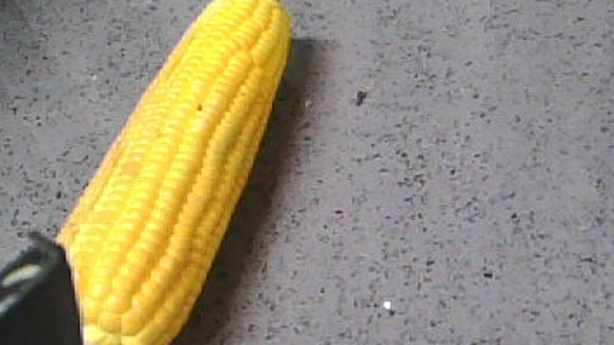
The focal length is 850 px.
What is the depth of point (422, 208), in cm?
31.9
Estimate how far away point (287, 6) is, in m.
0.406
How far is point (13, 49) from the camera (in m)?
0.404
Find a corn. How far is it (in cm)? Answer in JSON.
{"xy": [141, 236], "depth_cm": 26.9}
